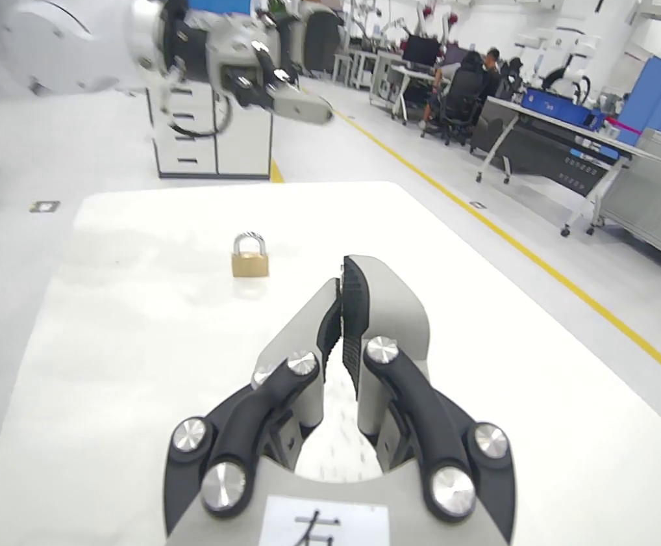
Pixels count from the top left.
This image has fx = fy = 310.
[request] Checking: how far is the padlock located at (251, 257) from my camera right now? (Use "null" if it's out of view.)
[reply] Approximately 38.4cm.
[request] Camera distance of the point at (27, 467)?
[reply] Close to 20.3cm.
